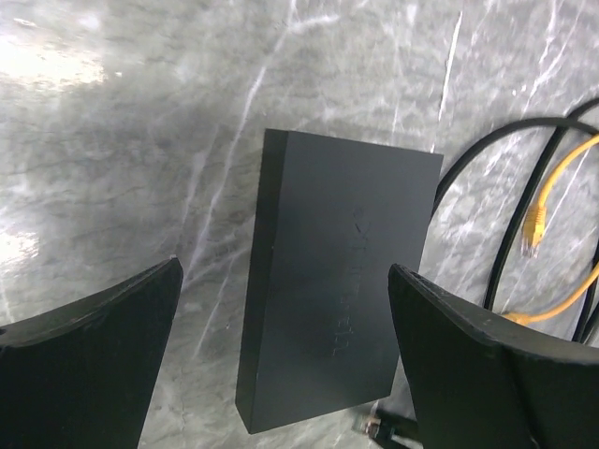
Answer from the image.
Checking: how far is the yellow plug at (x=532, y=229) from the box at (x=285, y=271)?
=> roughly 0.241 meters
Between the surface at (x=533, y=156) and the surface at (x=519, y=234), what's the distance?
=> roughly 0.065 meters
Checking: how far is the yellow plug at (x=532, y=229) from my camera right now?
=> roughly 0.304 meters
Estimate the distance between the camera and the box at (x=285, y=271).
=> roughly 0.175 meters
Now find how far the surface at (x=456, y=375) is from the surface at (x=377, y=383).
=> roughly 0.160 meters
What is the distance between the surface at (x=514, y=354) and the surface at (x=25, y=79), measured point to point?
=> roughly 0.170 meters
